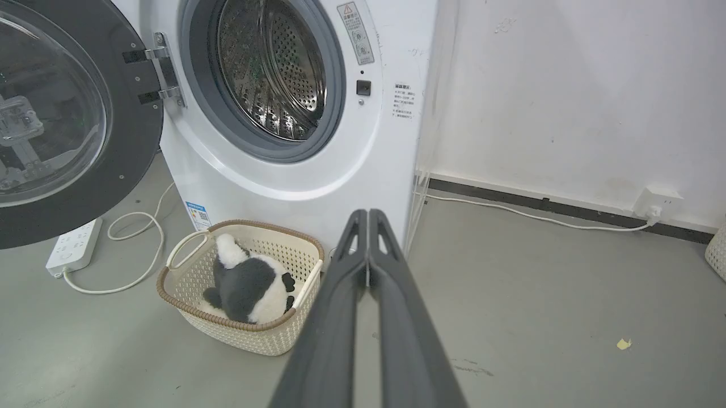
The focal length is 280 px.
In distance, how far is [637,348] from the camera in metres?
0.567

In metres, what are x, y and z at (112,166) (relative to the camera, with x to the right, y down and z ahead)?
(-0.472, -0.064, 0.513)

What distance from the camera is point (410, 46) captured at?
1.174 feet

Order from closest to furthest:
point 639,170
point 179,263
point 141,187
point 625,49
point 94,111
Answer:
point 94,111
point 179,263
point 625,49
point 639,170
point 141,187

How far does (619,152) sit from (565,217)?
0.818ft

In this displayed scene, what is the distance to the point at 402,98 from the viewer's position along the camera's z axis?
0.396 m

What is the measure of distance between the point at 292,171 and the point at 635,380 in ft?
2.648

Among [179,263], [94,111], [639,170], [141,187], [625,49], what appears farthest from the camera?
[141,187]

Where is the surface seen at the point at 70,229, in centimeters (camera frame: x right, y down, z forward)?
(-55.3, 5.6, 50.5)

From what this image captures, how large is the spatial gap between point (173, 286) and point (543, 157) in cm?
105.4

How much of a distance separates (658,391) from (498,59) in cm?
84.2

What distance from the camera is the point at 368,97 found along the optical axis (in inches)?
17.01

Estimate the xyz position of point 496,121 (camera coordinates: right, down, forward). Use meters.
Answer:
(0.423, -0.247, 0.861)

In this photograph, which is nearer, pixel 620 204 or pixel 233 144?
pixel 233 144

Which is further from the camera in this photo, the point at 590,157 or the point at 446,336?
the point at 590,157

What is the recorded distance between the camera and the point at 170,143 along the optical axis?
0.638 meters

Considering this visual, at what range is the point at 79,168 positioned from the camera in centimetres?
47.7

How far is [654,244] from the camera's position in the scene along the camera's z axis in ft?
2.686

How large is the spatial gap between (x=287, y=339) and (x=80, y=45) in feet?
1.978

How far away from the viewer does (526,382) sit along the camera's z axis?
1.723ft

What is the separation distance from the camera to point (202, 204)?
724 millimetres

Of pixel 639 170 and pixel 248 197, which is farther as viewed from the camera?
pixel 639 170

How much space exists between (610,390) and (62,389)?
1.059 meters
